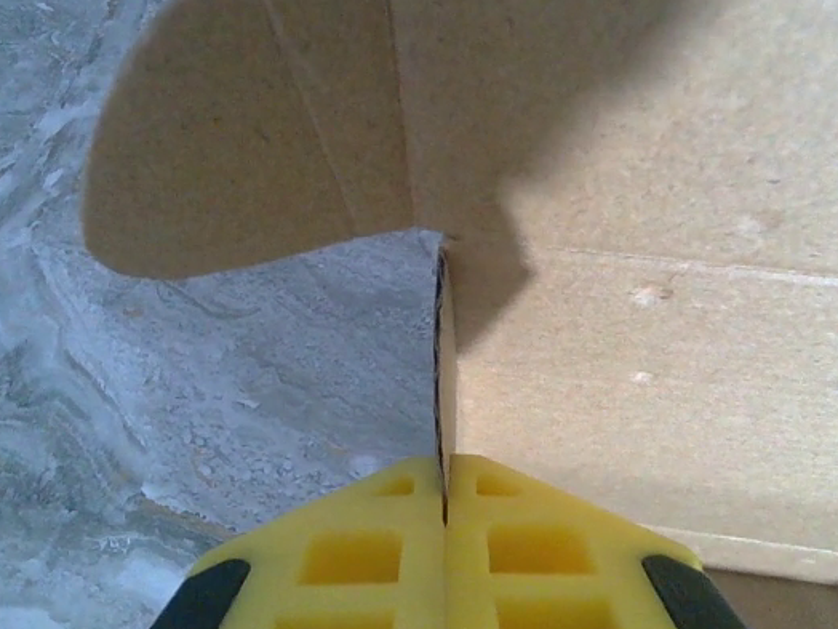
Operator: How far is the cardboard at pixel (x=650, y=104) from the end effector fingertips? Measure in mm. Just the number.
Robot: 63
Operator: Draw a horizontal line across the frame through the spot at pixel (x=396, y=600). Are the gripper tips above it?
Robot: yes
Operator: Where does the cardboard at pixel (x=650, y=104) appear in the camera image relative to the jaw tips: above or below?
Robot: above
